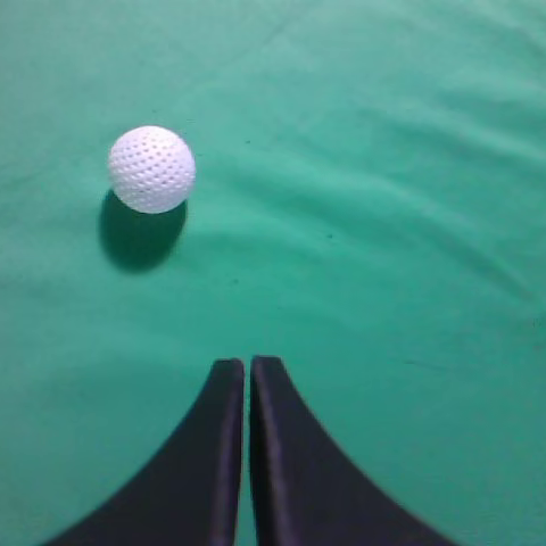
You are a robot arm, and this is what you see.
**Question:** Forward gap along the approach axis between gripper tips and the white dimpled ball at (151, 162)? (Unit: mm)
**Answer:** 138 mm.

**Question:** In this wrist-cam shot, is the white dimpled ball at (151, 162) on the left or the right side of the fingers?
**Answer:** Left.

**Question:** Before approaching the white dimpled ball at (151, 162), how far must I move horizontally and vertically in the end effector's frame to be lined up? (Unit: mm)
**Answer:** 42 mm left, 23 mm up.

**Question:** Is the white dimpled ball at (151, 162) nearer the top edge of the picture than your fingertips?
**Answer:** Yes.

